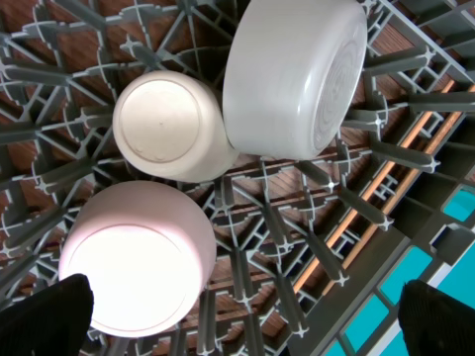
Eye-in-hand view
Measured at the fingertips, my distance to the small bowl near <300, 41> is 5 in.
